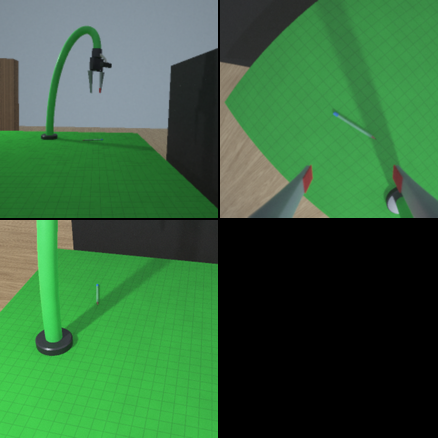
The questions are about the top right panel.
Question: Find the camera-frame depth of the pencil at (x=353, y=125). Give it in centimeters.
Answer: 38.1 cm

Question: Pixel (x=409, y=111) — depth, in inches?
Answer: 14.3 in

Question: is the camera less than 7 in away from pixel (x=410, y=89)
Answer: No

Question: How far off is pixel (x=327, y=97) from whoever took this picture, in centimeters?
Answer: 39.1 cm

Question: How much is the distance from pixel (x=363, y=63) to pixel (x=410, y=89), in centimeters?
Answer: 12.4 cm

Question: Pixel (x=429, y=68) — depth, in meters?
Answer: 0.344 m

